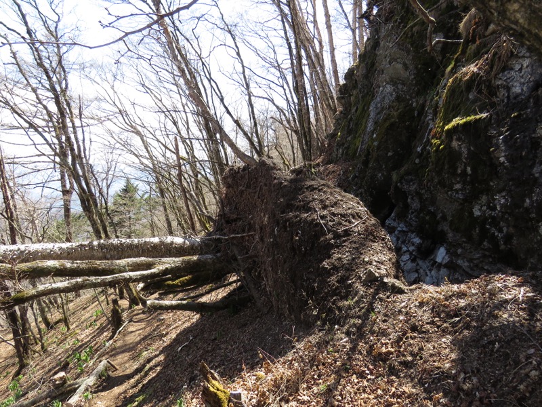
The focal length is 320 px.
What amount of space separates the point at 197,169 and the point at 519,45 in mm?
11145

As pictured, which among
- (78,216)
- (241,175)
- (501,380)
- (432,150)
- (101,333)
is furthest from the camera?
(78,216)

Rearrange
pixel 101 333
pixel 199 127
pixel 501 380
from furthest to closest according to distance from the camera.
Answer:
pixel 199 127, pixel 101 333, pixel 501 380

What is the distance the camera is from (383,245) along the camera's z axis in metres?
4.32

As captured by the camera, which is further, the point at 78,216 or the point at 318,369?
the point at 78,216

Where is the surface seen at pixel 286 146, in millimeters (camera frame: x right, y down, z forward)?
(1422, -5114, 28797)

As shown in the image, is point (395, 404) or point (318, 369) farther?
point (318, 369)

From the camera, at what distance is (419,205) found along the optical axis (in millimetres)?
5148

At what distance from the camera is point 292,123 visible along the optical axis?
1970cm

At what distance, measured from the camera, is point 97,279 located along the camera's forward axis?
15.5 ft

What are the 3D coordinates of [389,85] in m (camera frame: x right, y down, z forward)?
(2.46, -2.44, 6.70)

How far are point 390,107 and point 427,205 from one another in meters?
2.44

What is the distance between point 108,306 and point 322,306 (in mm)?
13420

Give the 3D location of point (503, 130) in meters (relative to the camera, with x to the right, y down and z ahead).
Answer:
(2.67, -0.84, 3.70)

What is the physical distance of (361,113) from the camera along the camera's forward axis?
26.1 ft

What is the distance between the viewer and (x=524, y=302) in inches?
108

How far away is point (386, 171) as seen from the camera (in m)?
6.05

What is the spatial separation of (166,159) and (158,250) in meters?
11.5

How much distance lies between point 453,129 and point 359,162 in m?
2.49

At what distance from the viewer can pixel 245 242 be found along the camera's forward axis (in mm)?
6328

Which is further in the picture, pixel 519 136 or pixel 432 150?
pixel 432 150

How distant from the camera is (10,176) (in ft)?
42.2

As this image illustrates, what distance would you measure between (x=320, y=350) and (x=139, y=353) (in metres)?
6.17
